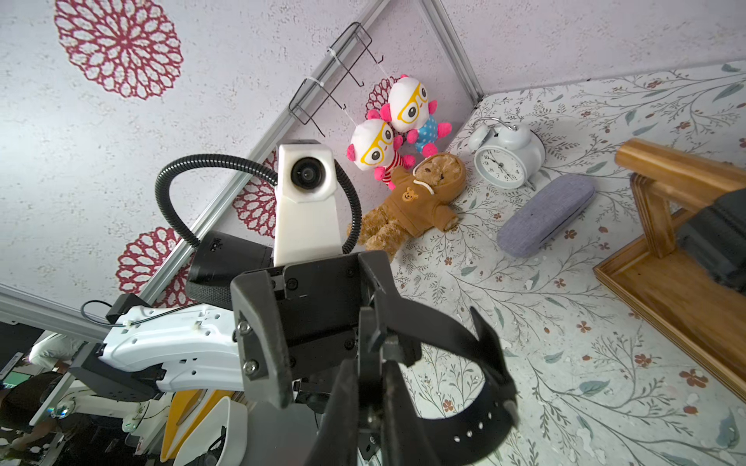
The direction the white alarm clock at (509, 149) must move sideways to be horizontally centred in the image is left.
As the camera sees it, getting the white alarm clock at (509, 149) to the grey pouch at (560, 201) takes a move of 6.1 cm to the right, 8.5 cm down and 3.7 cm back.
